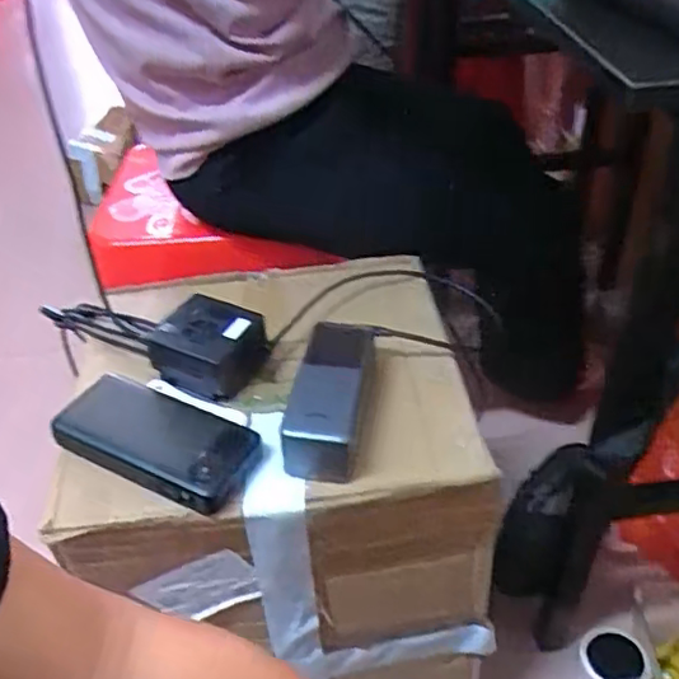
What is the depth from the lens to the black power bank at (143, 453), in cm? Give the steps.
Edge pixels: (67, 404), (244, 482)
Actual span parallel to the image plane: about 15.0 cm
Span in pixels = sqrt((244 - 67)^2 + (482 - 404)^2) = 193 px
Focal length: about 710 px
Depth = focal length * actual span / span in pixels = 710 * 15.0 / 193 = 55.2 cm
